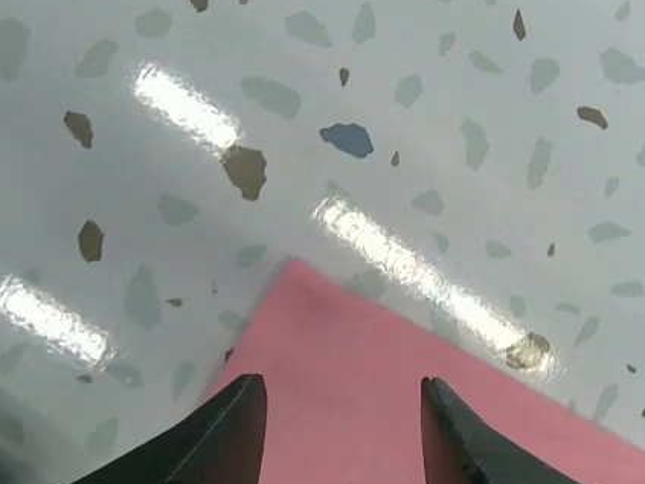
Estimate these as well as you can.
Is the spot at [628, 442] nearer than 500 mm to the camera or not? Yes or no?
yes

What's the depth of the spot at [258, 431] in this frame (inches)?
5.3 in

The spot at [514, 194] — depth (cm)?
22.7 cm

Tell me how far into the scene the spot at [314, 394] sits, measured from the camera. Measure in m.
0.225 m

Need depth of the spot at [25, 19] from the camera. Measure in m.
0.206 m

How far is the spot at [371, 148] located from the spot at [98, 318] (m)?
0.114 m

